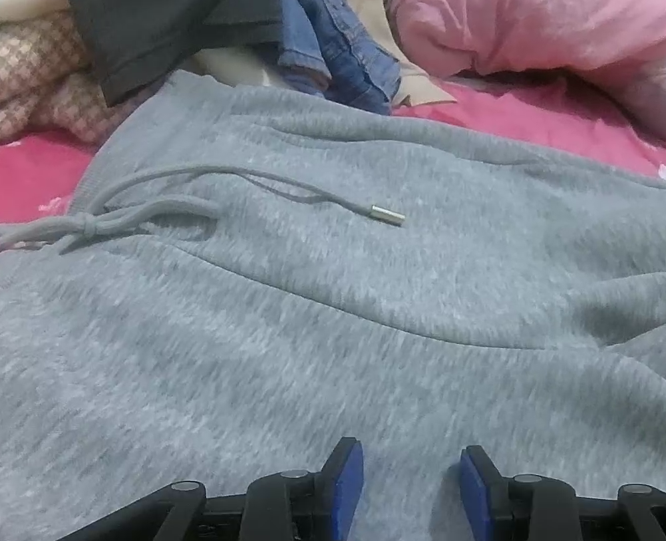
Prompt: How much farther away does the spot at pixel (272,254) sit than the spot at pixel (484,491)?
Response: 10.5 cm

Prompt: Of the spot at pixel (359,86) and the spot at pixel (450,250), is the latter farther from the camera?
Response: no

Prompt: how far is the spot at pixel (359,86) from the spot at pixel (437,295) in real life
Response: 27.2 cm

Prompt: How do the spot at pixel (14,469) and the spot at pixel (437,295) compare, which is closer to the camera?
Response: the spot at pixel (14,469)

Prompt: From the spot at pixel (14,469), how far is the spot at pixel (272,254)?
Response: 12.8 cm

